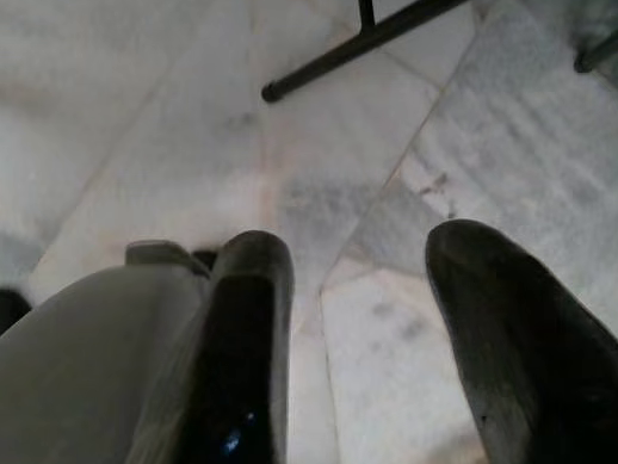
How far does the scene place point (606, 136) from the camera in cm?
68.8

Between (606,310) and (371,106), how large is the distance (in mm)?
450

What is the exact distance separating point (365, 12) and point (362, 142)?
205 mm

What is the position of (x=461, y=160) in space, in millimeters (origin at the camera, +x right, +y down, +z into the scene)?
(209, -99, 662)

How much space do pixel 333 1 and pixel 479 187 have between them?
318mm

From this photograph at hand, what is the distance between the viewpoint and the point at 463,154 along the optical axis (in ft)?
2.173

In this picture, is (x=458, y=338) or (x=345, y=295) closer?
(x=458, y=338)

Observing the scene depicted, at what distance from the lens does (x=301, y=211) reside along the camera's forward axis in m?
0.640

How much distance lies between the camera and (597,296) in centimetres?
69.7

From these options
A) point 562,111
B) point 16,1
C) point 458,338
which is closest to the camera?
point 458,338

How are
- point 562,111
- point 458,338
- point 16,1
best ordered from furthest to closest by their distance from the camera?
1. point 562,111
2. point 16,1
3. point 458,338

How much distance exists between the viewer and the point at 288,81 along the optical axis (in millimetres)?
579

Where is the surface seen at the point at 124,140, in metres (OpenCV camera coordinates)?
(-0.236, -0.118, 0.611)

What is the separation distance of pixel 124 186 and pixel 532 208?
0.554m

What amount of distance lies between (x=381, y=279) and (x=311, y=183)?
0.525 feet

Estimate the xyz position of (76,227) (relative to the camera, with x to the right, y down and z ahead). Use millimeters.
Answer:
(-295, -6, 609)

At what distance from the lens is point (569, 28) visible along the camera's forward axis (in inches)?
26.63

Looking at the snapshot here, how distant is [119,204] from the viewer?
2.011 ft

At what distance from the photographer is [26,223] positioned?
60.2 centimetres

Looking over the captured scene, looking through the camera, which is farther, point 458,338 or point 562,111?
point 562,111

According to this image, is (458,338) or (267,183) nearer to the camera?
(458,338)

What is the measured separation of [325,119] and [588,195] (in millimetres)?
393

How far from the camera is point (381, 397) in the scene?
66.1 centimetres
